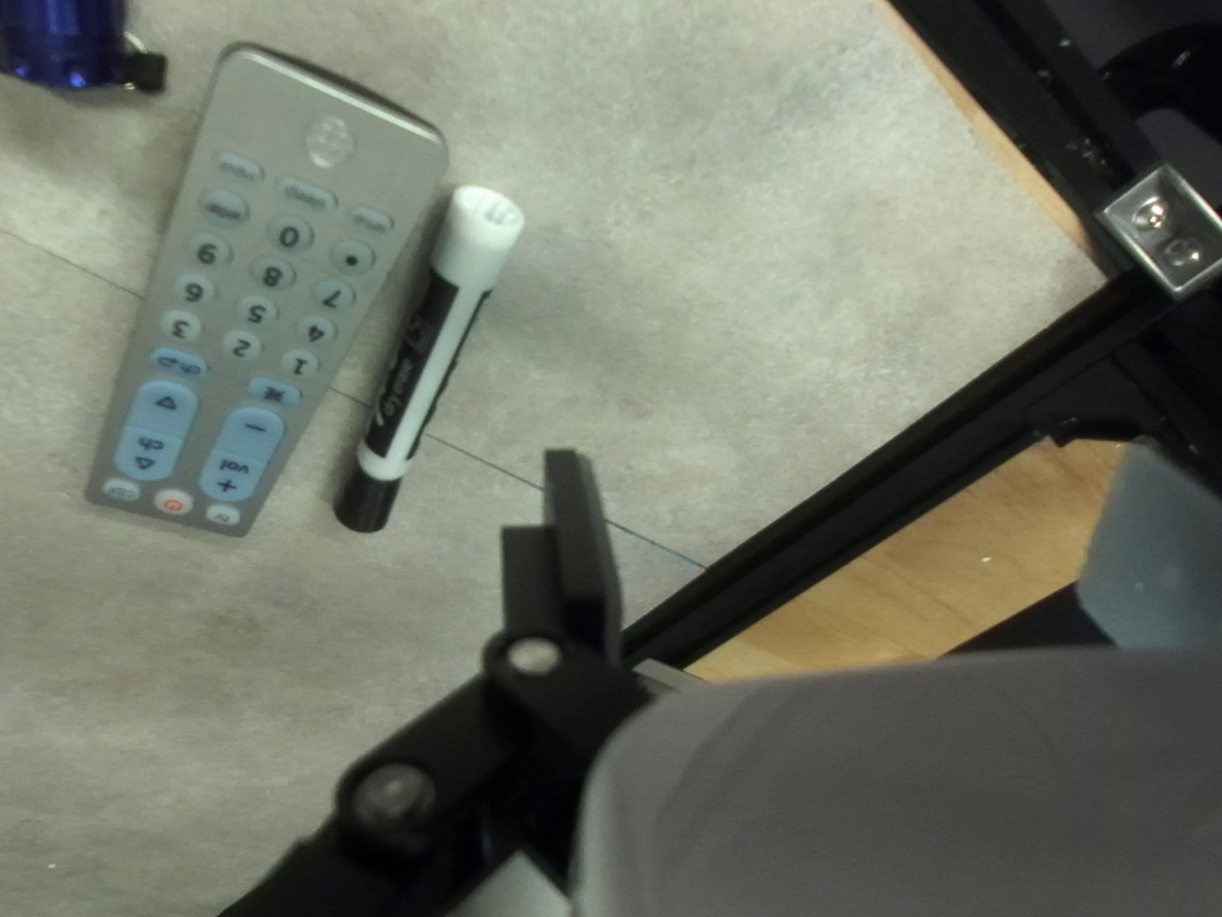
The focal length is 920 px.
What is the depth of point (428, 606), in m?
0.356
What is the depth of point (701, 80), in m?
0.213
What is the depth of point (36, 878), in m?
0.498
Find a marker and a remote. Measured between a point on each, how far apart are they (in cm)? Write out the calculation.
Marker: pixel (484, 221), depth: about 21.6 cm
Remote: pixel (314, 164), depth: about 18.9 cm
Gap in the image plane: about 3.4 cm
Depth gap = 21.6 - 18.9 = 2.7 cm
Straight-line distance = sqrt(gap in the image plane^2 + depth gap^2) = sqrt(3.4^2 + 2.7^2) = 4.3 cm
